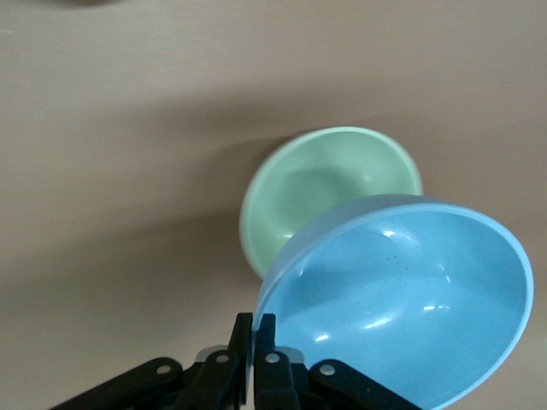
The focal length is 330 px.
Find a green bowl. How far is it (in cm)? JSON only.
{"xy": [329, 166], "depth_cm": 26.2}
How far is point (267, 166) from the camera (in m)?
0.237
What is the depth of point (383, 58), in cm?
25.8
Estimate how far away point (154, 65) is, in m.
0.225
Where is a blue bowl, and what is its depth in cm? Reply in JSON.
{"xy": [407, 288], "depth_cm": 17.6}
